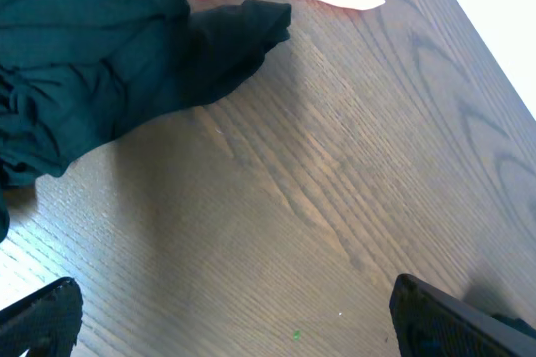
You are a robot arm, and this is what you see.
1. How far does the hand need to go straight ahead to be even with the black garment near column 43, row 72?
113 mm.
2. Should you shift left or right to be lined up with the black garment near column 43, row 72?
Left.
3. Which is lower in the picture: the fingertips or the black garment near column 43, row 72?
The fingertips.
